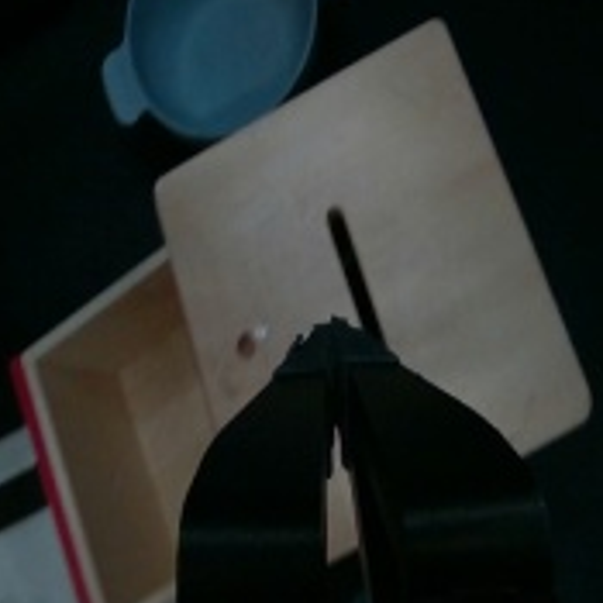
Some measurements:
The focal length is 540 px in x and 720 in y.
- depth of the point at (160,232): 35.2 cm
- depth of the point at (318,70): 35.5 cm
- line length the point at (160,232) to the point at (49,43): 14.2 cm
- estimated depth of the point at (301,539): 7.1 cm
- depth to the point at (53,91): 37.8 cm
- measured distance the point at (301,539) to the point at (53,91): 37.7 cm
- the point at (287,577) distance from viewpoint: 7.1 cm
